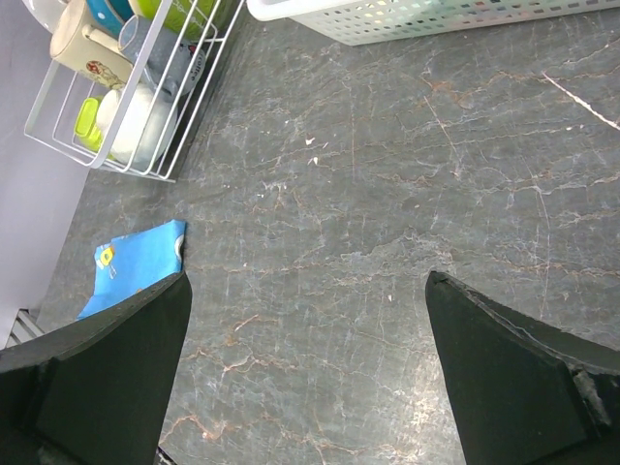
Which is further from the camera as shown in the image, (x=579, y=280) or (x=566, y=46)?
(x=566, y=46)

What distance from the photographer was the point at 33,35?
708mm

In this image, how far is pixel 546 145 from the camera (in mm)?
282

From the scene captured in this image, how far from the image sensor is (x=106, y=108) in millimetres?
528

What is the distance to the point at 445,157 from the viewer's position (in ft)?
1.07

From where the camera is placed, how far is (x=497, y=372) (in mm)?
93

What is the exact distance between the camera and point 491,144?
0.31 metres

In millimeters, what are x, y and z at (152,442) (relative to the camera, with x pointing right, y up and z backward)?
(-43, -57, -113)

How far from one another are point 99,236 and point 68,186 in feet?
0.71

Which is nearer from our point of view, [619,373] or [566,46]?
[619,373]

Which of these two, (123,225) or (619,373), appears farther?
(123,225)

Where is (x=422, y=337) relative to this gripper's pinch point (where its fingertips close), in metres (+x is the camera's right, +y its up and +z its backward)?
(0.082, -0.058, -0.150)

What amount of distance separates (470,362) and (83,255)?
2.248 ft

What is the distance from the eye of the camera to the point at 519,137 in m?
0.29

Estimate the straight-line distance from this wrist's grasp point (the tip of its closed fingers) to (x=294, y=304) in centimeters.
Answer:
23.5

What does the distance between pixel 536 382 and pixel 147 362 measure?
91 millimetres

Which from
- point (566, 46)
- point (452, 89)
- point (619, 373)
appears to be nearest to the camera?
point (619, 373)

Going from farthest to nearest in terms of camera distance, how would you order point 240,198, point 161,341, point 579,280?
point 240,198 → point 579,280 → point 161,341

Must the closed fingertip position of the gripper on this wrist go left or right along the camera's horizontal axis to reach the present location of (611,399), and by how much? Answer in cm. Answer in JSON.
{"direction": "right", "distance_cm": 4.3}

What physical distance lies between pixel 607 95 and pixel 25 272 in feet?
2.91

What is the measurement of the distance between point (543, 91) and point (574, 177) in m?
0.07

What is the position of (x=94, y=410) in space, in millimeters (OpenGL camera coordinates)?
(-44, -36, -84)

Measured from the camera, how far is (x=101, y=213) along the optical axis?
0.66 m

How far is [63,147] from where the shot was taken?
688 millimetres

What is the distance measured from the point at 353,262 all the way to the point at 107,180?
0.51m

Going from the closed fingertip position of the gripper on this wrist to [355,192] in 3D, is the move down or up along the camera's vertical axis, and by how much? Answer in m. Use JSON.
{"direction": "up", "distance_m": 0.053}

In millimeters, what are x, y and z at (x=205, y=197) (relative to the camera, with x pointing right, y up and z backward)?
(-125, 42, -504)
